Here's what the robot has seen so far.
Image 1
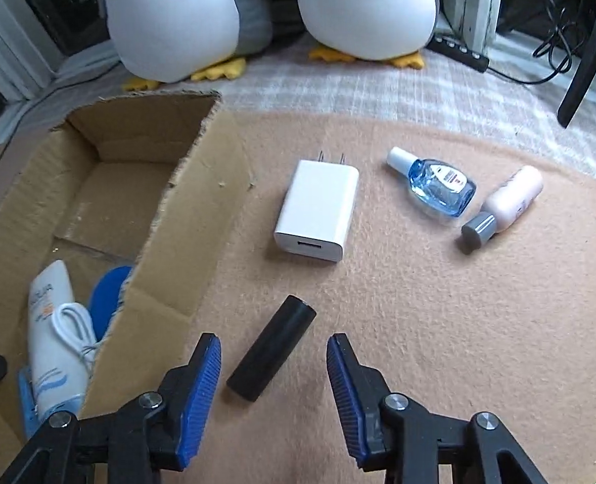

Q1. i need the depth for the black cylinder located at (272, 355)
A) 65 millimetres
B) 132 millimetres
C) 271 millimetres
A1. B

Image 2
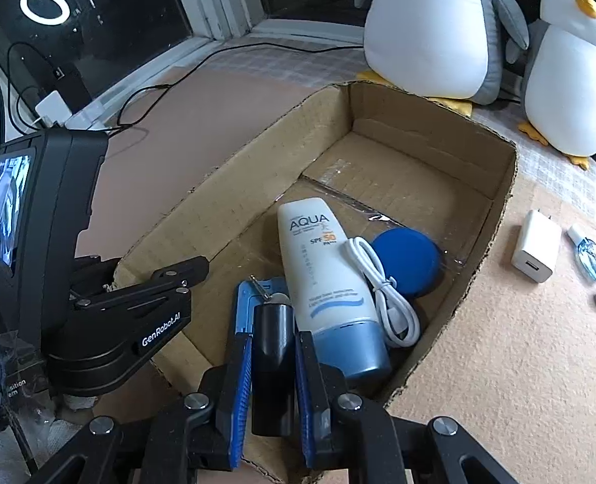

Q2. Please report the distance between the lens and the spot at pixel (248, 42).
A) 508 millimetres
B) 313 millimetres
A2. A

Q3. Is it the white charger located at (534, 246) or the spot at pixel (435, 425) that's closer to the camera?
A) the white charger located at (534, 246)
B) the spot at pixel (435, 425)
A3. B

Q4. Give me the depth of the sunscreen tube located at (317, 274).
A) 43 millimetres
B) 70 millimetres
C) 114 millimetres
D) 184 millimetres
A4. D

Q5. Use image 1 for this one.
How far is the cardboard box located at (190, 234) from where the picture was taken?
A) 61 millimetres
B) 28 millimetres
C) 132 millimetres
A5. C

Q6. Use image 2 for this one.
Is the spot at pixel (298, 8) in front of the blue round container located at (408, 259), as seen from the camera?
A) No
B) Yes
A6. A

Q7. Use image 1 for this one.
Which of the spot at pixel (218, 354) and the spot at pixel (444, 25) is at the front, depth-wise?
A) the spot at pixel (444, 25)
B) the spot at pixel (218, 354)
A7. B

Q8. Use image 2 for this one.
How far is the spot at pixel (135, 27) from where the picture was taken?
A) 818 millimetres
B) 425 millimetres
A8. B

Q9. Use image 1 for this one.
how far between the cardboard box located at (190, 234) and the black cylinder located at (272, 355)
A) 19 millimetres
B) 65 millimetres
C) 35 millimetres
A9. B

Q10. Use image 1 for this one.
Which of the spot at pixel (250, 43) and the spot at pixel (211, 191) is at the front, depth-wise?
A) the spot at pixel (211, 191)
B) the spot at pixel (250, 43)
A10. A

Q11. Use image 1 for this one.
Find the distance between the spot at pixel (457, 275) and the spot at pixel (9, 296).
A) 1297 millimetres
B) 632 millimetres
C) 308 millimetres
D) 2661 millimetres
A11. C

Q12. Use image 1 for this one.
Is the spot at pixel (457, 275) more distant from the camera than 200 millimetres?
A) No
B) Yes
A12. A

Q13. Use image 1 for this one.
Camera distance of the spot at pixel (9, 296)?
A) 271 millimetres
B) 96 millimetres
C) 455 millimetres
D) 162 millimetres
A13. D

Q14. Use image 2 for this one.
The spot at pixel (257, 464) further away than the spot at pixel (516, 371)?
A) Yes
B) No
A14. B

